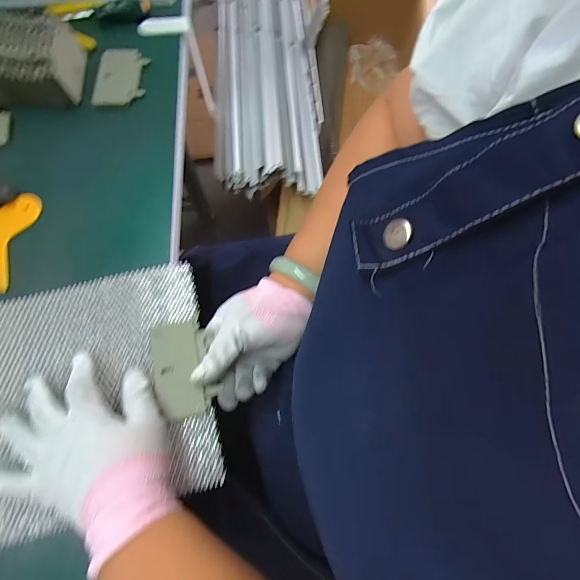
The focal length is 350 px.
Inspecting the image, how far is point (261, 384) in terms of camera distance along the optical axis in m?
0.31

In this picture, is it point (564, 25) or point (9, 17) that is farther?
point (9, 17)

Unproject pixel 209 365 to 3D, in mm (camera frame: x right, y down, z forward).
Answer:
(-70, 65, 302)

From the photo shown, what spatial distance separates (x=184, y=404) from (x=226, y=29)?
0.69 m

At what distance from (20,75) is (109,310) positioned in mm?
279

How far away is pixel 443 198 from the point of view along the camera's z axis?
0.517ft

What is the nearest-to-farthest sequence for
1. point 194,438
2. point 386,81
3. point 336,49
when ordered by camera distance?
1. point 194,438
2. point 386,81
3. point 336,49

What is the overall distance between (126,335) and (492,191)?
0.31 m

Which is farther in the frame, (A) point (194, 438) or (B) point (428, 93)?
(A) point (194, 438)

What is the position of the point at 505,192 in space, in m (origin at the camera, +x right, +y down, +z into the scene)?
(0.085, -0.039, 0.139)

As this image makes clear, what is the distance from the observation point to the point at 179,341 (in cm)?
32.6

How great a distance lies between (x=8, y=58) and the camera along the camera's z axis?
1.229 ft

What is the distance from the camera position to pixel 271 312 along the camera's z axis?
1.003 ft

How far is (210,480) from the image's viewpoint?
29.0 centimetres

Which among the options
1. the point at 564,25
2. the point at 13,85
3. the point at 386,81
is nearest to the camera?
the point at 564,25

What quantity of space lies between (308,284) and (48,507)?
0.887 ft

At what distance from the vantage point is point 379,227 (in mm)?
179

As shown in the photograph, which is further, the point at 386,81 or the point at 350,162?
the point at 386,81

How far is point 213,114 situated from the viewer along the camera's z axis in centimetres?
58.0

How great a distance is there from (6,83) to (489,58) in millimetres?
472

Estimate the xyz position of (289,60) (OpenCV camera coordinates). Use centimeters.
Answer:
(-0.1, -43.2, 66.2)

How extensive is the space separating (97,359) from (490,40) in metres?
0.37

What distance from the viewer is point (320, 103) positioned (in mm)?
631
